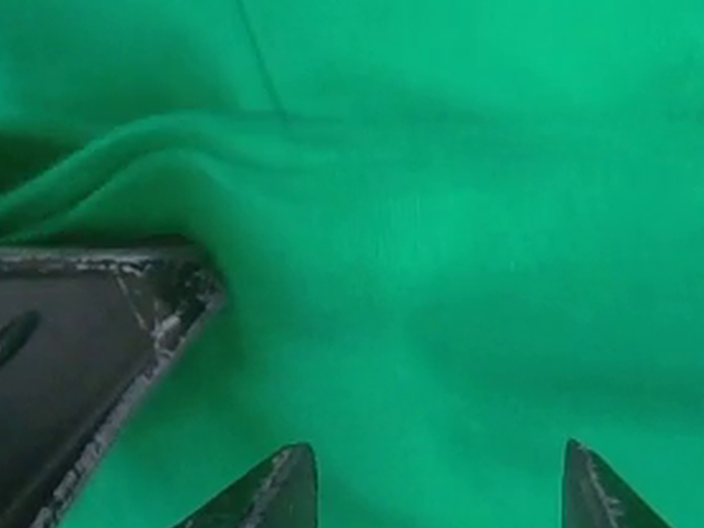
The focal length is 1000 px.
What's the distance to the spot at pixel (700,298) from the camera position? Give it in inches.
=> 6.4 inches
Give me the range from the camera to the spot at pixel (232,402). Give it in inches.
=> 8.0 inches
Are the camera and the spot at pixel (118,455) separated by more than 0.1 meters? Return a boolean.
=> true
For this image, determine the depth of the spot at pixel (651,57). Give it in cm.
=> 16.3 centimeters
